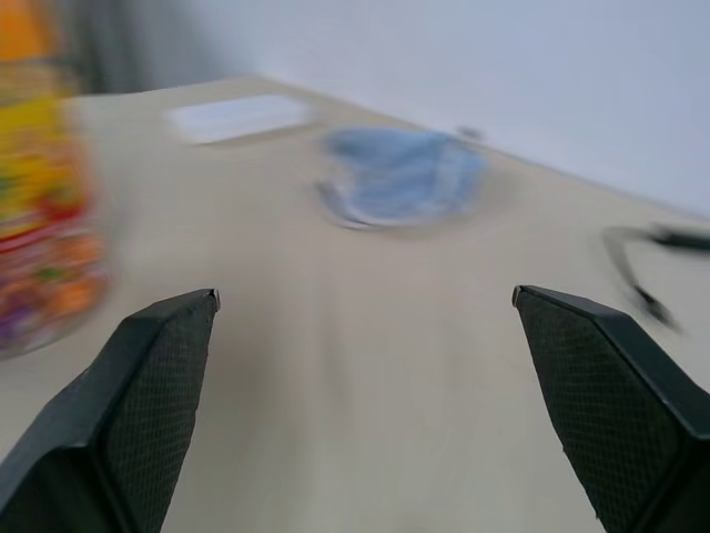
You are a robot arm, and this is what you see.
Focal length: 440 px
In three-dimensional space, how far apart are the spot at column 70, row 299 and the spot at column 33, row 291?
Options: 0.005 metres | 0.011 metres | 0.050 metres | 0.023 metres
0.023 metres
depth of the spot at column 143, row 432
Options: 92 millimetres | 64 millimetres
64 millimetres
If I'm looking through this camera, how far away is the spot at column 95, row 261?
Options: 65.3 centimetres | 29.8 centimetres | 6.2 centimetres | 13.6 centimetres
29.8 centimetres
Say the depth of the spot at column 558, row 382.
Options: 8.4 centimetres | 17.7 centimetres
8.4 centimetres
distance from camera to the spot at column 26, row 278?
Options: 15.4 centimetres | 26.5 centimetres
26.5 centimetres
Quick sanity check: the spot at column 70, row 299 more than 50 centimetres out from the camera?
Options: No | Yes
No
